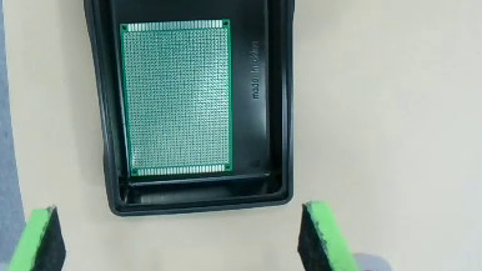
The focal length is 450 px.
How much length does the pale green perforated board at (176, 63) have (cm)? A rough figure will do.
It's 12 cm long.
